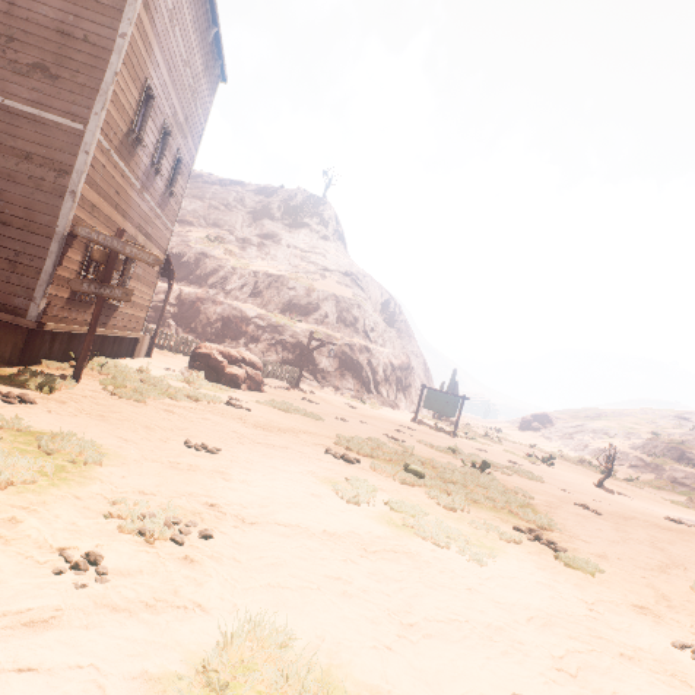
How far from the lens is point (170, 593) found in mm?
3314

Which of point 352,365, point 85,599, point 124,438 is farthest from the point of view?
point 352,365

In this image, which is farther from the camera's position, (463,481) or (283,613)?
(463,481)

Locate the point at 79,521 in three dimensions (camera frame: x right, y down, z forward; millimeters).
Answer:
(-2287, 1482, 3908)

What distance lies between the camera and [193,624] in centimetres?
305

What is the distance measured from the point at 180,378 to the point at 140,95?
7764mm

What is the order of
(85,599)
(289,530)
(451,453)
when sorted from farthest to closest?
(451,453) > (289,530) > (85,599)

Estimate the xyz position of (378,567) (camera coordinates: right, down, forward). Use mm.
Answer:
(316, 2293, 4908)

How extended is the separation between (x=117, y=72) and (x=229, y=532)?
9.51 metres

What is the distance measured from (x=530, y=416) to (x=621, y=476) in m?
25.6

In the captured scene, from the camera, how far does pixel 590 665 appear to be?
4.20 meters

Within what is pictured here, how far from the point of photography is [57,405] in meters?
7.26

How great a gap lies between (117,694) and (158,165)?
46.0 feet

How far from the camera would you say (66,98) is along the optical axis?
29.9 ft

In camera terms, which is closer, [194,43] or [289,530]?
[289,530]

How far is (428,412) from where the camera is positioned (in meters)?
35.6

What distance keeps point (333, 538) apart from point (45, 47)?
1067cm

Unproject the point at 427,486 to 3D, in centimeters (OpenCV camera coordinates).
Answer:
(163, 289, 978)

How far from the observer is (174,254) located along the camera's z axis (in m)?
35.1

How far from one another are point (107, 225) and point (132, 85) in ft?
10.5

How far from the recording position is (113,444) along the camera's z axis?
21.1ft

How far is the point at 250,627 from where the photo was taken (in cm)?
296

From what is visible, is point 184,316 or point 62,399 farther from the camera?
point 184,316
